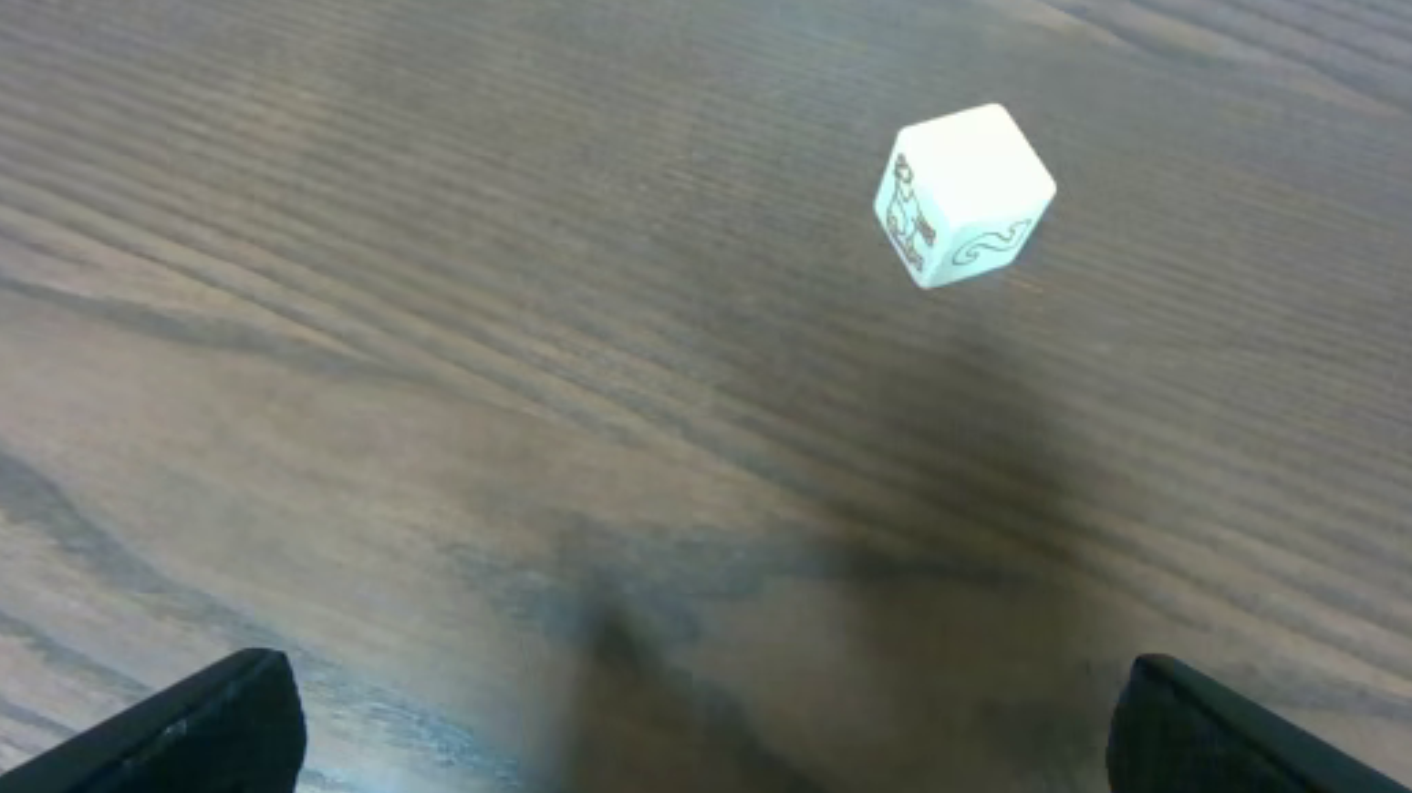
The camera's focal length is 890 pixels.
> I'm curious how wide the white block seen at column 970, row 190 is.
40 millimeters.
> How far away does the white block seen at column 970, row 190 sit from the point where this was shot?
208 millimeters.
